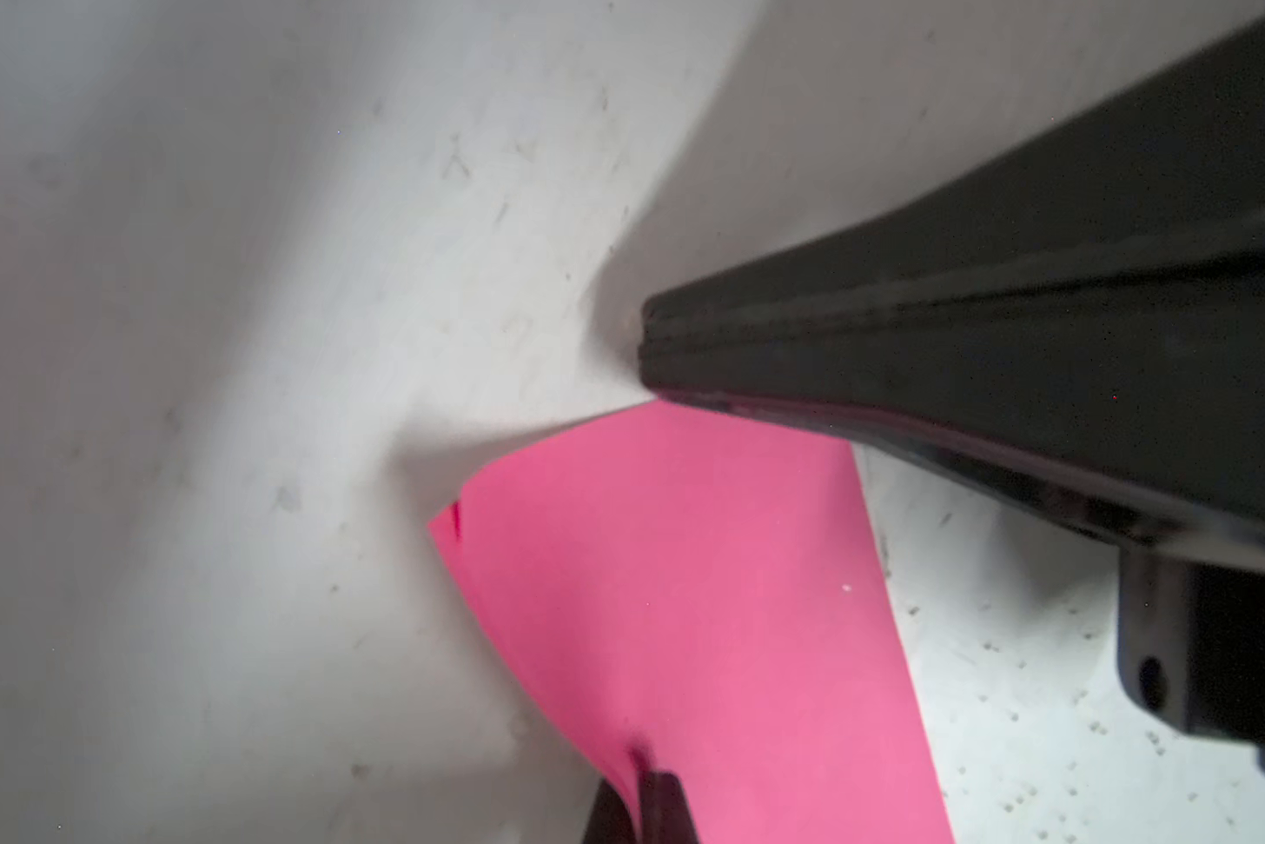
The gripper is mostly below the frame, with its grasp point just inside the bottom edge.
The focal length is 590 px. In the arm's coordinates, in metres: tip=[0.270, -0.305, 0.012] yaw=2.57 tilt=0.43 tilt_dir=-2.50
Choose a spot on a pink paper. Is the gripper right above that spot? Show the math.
Pink paper: pixel (660, 553)
Spot straight below the gripper: (646, 790)
Error right in the image ≈ 0.002 m
Error up in the image ≈ 0.037 m
Image right, in the arm's axes = (cos(yaw), sin(yaw)) = (cos(2.57), sin(2.57)) = (-0.841, 0.541)
Image up, in the arm's axes = (-sin(yaw), cos(yaw)) = (-0.541, -0.841)
Move = error right × image right + error up × image up = 0.002 × (-0.841, 0.541) + 0.037 × (-0.541, -0.841) = (-0.022, -0.030) m
New position = tip + move = (0.270, -0.305) + (-0.022, -0.030) = (0.248, -0.335) m
Distance to move = √((-0.022)² + (-0.030)²) = 0.037 m
Lined up (within 0.02 m)? 0.037 ≥ 0.02, so no
